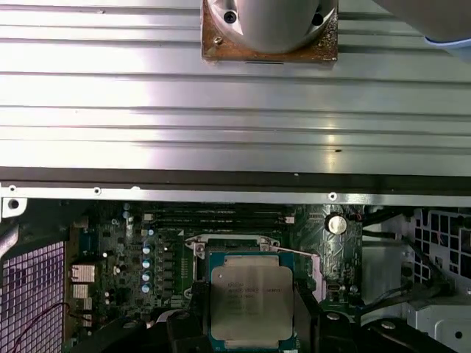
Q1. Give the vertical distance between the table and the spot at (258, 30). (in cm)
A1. 5.1 centimeters.

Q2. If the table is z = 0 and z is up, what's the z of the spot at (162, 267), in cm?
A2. 2.4 centimeters.

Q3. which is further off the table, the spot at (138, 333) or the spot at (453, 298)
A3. The spot at (138, 333).

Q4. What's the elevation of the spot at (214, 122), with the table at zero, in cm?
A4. 0.0 centimeters.

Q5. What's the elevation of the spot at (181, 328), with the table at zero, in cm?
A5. 24.3 centimeters.

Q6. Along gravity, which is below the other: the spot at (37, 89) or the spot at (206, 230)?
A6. The spot at (37, 89).

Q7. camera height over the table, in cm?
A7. 34.4 centimeters.

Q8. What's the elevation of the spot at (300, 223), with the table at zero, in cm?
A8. 2.4 centimeters.

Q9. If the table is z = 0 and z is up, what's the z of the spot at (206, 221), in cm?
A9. 2.4 centimeters.

